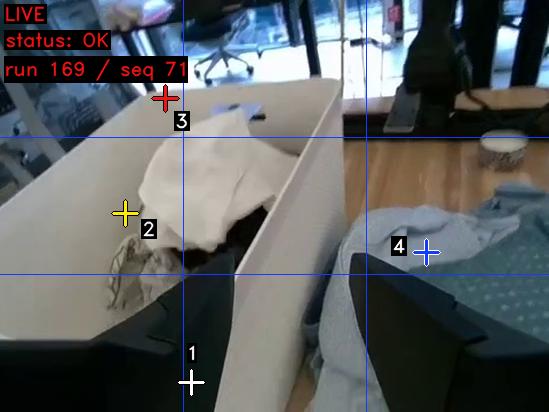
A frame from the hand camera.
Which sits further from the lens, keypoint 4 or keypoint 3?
keypoint 3

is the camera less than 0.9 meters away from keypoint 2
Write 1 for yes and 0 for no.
1

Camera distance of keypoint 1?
about 0.061 meters

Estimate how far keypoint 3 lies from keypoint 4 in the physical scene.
about 0.404 meters

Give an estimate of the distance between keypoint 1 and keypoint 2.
about 0.485 meters

